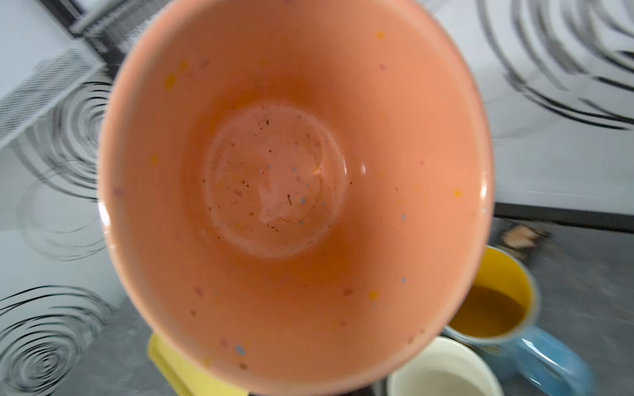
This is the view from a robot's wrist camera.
### Is the separation between pixel column 587, row 125 and the camera under 0.7 metres?
Yes.

### Pixel column 169, row 16 and pixel column 581, row 232: which of them is farther from the lens?
Pixel column 581, row 232.

### distance from camera to pixel column 117, row 216?
0.056 metres.

### Pixel column 545, row 71 is how far from the camera?
0.296 metres.

### What is the depth value of pixel column 573, row 358?
0.207 metres.

### pixel column 543, row 58 further than 0.2 metres from cam
Yes.

